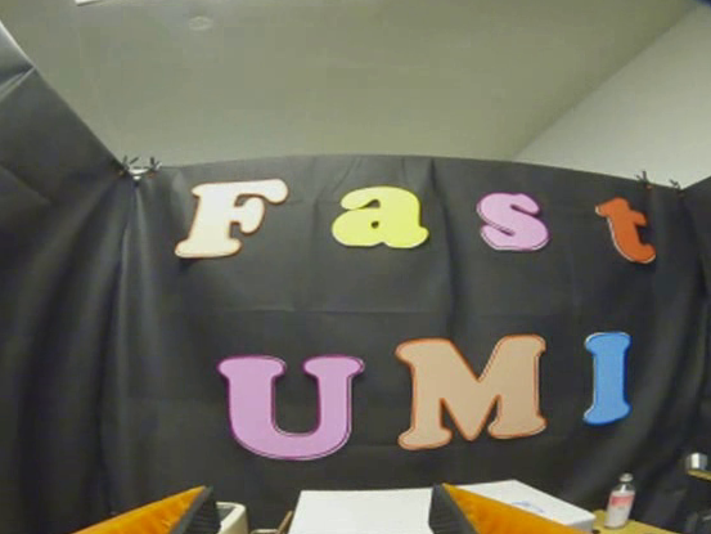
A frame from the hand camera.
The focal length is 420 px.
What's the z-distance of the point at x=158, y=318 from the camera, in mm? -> 744 millimetres
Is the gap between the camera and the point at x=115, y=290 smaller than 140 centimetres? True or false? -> true
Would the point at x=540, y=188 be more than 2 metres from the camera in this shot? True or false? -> false
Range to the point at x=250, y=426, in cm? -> 69 centimetres
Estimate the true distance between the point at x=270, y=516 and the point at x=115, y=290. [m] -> 0.61 metres
